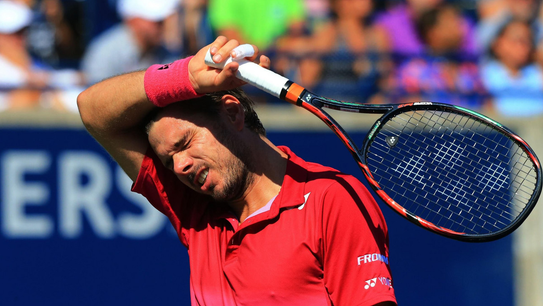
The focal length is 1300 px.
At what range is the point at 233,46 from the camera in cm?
489

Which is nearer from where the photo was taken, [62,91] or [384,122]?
[384,122]

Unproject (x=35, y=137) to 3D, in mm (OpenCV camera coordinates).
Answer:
(-1975, -127, 10914)

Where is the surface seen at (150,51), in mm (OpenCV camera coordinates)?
(-1122, -944, 12078)

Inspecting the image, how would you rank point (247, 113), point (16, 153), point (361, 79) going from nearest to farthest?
point (247, 113) < point (16, 153) < point (361, 79)

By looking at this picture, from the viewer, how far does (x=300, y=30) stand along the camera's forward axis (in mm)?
12836

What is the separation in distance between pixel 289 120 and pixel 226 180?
6505mm

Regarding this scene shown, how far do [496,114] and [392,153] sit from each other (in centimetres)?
448

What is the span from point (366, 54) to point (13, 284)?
4.40m

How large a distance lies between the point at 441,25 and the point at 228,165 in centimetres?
863

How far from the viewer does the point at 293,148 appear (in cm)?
1154

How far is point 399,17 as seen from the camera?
13.2 meters

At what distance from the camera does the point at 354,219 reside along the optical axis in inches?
186

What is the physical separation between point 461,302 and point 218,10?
11.6 feet

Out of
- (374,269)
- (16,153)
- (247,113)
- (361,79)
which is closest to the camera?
(374,269)

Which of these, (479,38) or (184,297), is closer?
(184,297)

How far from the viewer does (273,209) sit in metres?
5.01

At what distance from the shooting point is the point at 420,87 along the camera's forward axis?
12985 millimetres

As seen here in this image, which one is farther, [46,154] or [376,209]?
[46,154]

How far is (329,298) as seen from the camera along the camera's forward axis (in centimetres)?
470

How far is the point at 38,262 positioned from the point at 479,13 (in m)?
5.69

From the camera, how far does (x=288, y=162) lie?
17.7 ft

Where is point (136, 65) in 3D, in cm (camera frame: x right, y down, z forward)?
(-124, -81, 1200)
